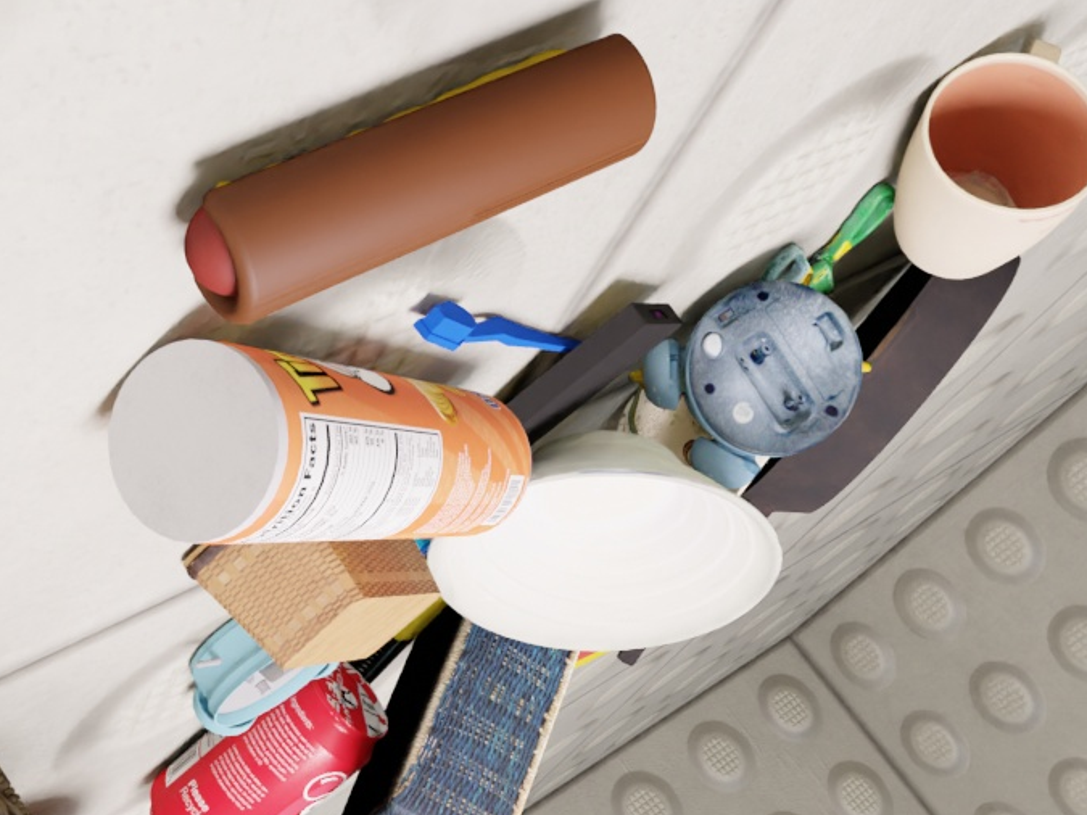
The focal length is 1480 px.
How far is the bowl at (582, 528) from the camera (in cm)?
76.0
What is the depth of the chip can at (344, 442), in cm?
53.8
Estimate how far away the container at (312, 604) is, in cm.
64.6
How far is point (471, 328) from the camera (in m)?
0.62
